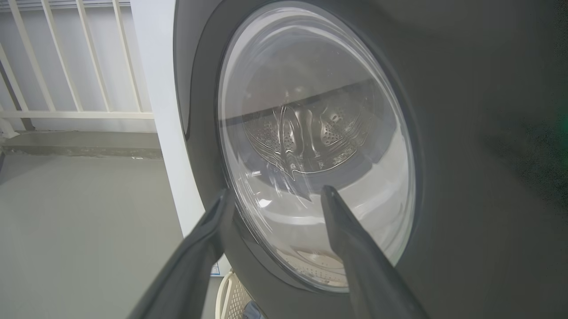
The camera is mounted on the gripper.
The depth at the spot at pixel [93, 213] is 80.1 cm.
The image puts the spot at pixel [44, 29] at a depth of 89.6 cm.
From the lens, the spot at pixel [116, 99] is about 106.9 cm away.
